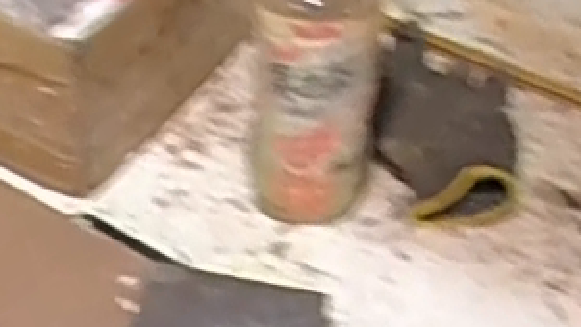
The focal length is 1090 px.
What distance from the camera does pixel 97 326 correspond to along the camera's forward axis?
58.3 cm

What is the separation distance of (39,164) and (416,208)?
231mm

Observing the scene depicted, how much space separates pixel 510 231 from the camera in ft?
2.187

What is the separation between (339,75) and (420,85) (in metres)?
0.143

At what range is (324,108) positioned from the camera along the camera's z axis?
593 mm

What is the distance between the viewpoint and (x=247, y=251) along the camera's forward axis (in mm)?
655

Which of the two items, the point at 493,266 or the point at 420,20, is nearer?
the point at 493,266

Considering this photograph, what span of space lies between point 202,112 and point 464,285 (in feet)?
0.708

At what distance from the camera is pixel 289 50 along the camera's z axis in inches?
22.47

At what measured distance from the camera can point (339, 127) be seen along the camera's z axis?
607 mm

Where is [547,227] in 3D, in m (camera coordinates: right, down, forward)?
(0.156, 0.039, 0.670)

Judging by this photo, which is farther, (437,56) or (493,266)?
(437,56)

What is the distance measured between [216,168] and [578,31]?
310mm

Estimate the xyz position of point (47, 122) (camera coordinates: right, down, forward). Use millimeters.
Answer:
(-141, -24, 626)

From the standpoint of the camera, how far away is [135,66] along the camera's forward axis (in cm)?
63.9

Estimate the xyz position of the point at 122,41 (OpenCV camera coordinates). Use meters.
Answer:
(-0.095, -0.069, 0.614)

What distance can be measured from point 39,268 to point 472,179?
0.257 meters

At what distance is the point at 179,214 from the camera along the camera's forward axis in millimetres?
670

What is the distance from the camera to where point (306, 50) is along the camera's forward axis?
22.35 inches

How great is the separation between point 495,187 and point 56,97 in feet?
0.869

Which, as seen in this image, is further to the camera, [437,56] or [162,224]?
[437,56]
